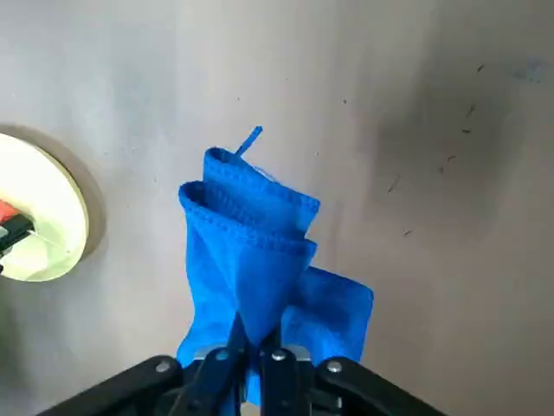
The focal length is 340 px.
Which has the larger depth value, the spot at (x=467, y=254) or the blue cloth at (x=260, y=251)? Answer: The spot at (x=467, y=254)
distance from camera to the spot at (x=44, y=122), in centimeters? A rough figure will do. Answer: Approx. 36 centimeters
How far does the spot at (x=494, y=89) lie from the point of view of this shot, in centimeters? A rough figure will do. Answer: Approx. 31 centimeters
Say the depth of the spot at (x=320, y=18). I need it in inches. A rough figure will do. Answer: Approx. 12 inches
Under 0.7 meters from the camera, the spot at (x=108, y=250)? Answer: Yes
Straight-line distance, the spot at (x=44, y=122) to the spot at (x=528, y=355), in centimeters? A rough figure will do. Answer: Approx. 62 centimeters
